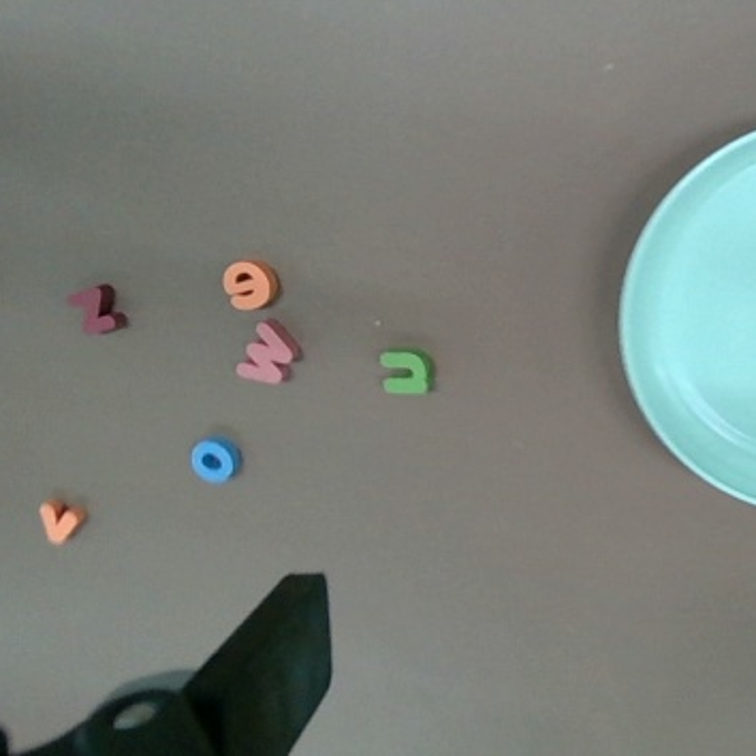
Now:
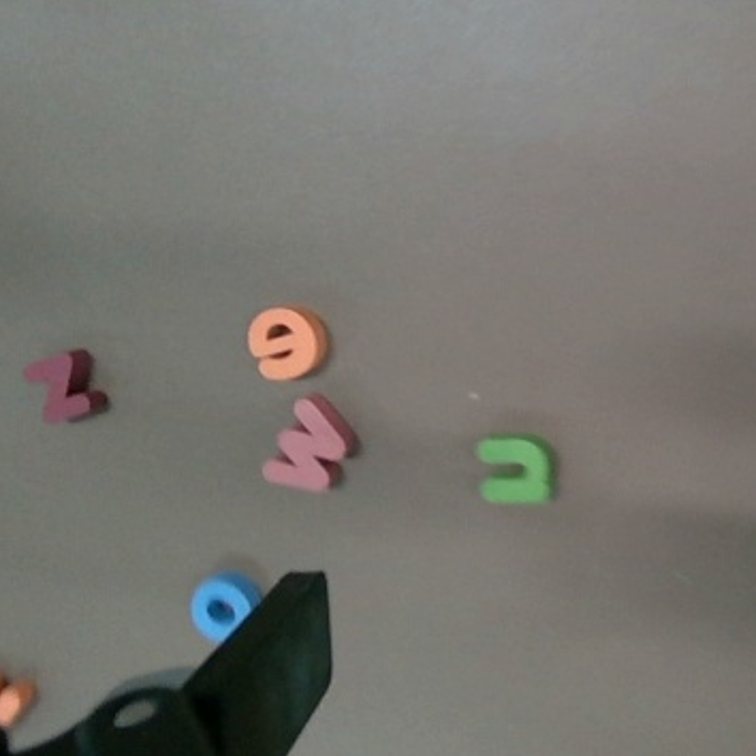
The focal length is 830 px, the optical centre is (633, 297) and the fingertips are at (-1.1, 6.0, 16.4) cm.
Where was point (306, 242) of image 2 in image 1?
[261, 215]
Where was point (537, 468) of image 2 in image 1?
[420, 371]
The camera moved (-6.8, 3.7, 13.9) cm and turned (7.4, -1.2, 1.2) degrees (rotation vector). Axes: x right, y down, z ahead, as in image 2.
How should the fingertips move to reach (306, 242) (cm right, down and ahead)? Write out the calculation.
Same point in image 1: (261, 215)
Lens distortion: small
Corrected for the turn = (261, 215) rotated by (-7.4, 1.2, -1.2) degrees = (283, 330)
Parallax in y = 330 - 242 = 88 px
Pixels from centre = 330 - 297 = 33 px
Depth = (focal length * move down - pixels from centre * move ahead) / parallax = (830 * 3.7 - 33 * 13.9) / 88 = (3071 - 458.7) / 88 = 2612.3 / 88 = 29.7 cm
Right of the camera = (x - centre x) * depth / focal length = (306 - 633) * 29.7 / 830 = -11.7 cm
Down from the camera = (y - centre y) * depth / focal length = (242 - 297) * 29.7 / 830 = -2.0 cm
Offset = (right, down, depth) - fingertips = (-11.7, -2.0, 29.7) - (-1.1, 6.0, 16.4) = (-10.6, -8.0, 13.3) cm
Would closing now pinch that exact spot? no
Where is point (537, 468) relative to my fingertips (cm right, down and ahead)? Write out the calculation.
Same point in image 1: (420, 371)
Lens distortion: small
Corrected for the turn = (420, 371) rotated by (-7.4, 1.2, -1.2) degrees = (437, 485)
Parallax in x = 437 - 537 = -100 px
Pixels from centre = 437 - 633 = -196 px
Depth = (focal length * move right - pixels from centre * move ahead) / parallax = (830 * (-6.8) - (-196) * 13.9) / (-100) = (-5644 - (-2724.4)) / (-100) = -2919.6 / (-100) = 29.2 cm
Right of the camera = (x - centre x) * depth / focal length = (537 - 633) * 29.2 / 830 = -3.4 cm
Down from the camera = (y - centre y) * depth / focal length = (468 - 297) * 29.2 / 830 = 6.0 cm
Offset = (right, down, depth) - fingertips = (-3.4, 6.0, 29.2) - (-1.1, 6.0, 16.4) = (-2.3, 0.0, 12.8) cm
Would closing now pinch that exact spot? no
